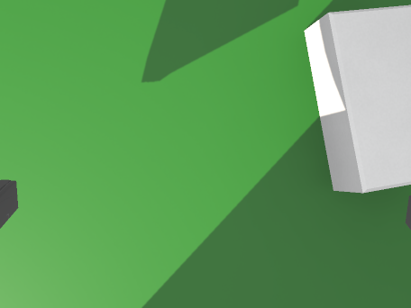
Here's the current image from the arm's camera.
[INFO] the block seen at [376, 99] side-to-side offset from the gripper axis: Right 5.1 cm
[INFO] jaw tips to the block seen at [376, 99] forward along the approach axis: 5.0 cm
